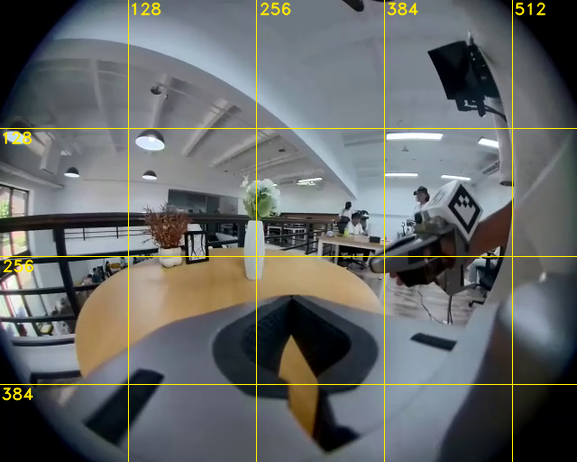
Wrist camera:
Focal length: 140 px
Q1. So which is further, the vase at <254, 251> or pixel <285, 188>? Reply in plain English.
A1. pixel <285, 188>

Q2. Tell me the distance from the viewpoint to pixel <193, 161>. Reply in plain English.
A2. 4.46 m or so.

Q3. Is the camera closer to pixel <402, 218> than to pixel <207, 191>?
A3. Yes

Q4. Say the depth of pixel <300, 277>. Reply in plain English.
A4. I'd say 0.48 m.

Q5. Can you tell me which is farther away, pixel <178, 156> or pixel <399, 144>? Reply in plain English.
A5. Pixel <178, 156> is the more distant one.

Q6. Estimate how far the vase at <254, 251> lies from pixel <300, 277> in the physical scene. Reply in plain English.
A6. That's roughly 0.19 m.

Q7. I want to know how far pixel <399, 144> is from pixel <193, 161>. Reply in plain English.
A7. Best guess: 7.09 m.

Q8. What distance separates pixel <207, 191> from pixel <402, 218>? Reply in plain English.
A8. That's roughly 7.72 m.

